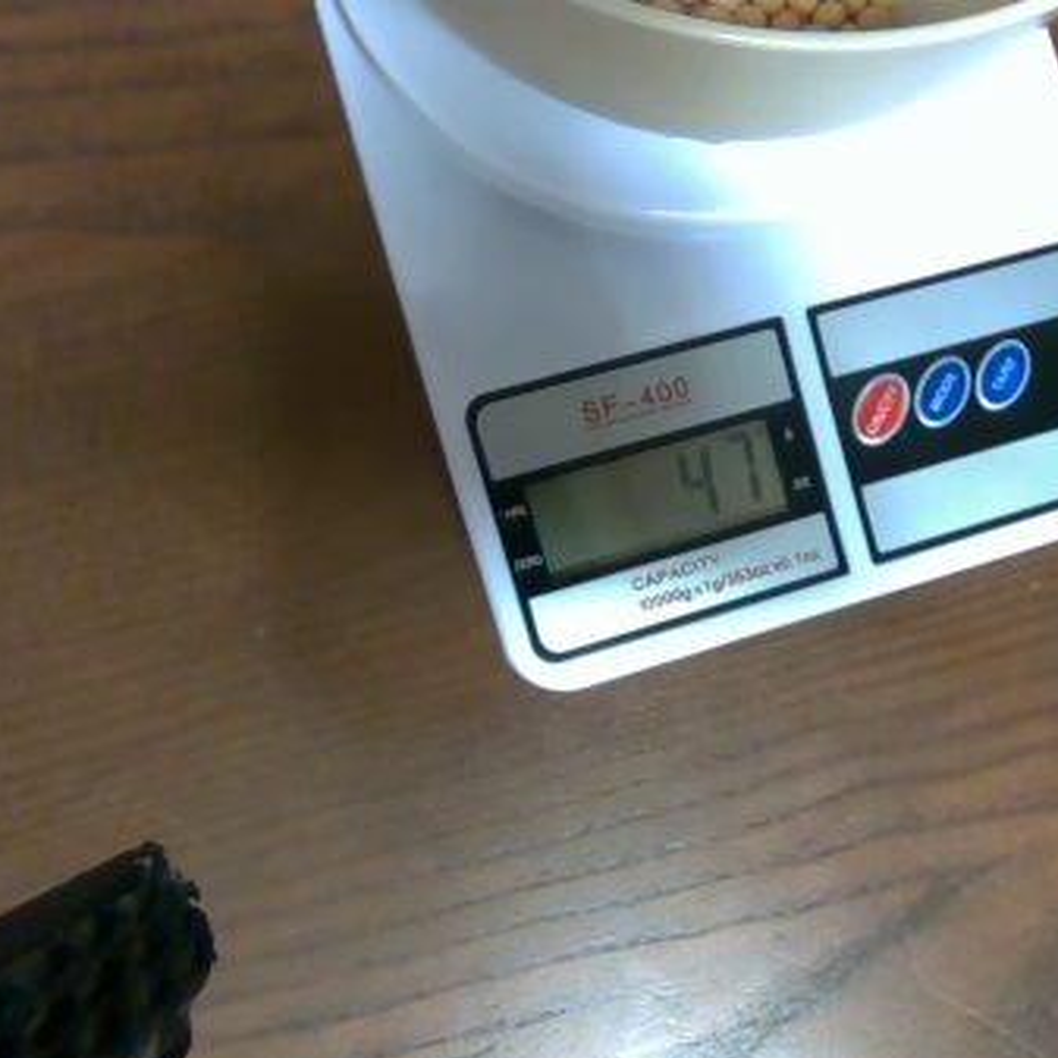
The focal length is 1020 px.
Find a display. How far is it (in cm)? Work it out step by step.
Location: (689, 488)
Edges: (540, 533), (777, 463)
Size in pixels = √((777 − 540)² + (533 − 463)²) = 247 px
Real size ≈ 5.1 cm
Distance = focal length × real size / size in pixels = 1020 × 5.1 / 247 = 21.1 cm
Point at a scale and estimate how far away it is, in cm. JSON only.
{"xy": [780, 343], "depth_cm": 21.0}
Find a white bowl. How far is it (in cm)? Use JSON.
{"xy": [682, 76], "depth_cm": 14.1}
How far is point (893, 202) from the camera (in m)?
0.213
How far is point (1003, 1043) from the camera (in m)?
0.225
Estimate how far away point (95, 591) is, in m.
0.209
